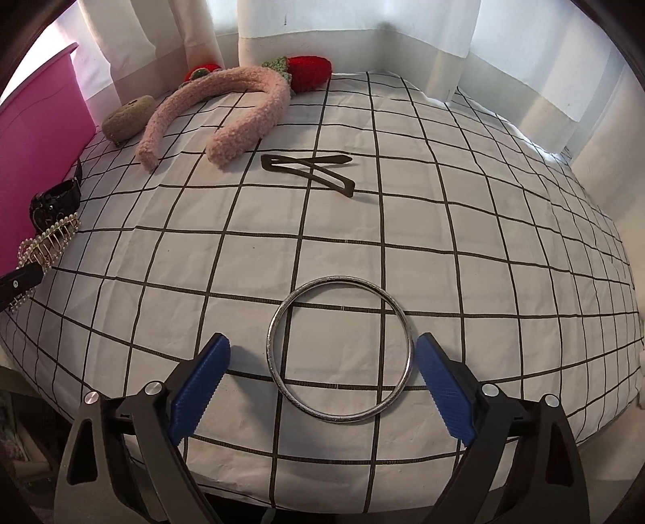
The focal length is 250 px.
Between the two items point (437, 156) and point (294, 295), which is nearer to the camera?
point (294, 295)

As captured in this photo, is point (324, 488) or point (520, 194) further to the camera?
point (520, 194)

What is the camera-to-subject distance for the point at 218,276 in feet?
0.431

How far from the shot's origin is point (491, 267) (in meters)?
0.136

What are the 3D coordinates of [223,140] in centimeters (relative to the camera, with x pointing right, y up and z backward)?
(-7.2, 9.7, -15.0)

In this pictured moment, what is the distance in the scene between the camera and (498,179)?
0.169m

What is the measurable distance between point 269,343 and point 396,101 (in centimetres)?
26.4

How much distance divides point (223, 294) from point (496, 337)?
0.159 m

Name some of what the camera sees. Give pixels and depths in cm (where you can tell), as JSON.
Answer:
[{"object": "brown hair clip", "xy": [310, 171], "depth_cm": 16.3}, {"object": "pink fuzzy headband", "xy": [267, 111], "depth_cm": 16.3}, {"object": "beige plush charm", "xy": [127, 117]}, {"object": "silver bangle", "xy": [340, 348]}]

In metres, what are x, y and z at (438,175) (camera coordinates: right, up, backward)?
(0.088, 0.076, -0.165)

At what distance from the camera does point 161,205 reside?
150 millimetres

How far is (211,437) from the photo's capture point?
0.096 meters

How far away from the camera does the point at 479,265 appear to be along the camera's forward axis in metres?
0.136

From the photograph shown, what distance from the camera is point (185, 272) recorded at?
0.131 m

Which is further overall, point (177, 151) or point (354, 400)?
point (177, 151)

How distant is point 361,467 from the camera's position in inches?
3.65

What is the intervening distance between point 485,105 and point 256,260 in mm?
365

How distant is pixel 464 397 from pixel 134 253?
198mm
